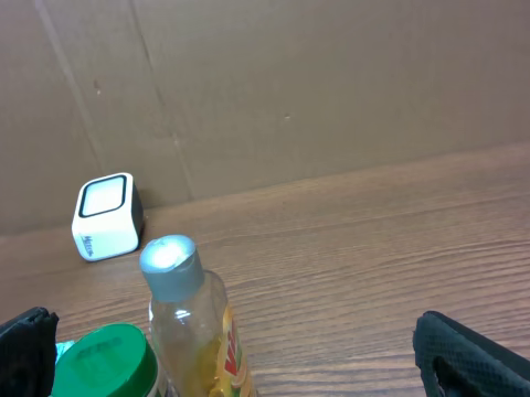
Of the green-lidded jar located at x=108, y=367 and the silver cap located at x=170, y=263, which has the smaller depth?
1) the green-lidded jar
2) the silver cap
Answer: 2
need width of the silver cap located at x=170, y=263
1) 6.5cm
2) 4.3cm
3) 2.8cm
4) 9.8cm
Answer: 3
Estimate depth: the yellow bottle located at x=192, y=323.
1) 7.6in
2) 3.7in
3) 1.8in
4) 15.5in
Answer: 1
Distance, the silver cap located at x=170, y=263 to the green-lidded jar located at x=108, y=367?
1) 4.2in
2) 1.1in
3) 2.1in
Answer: 1
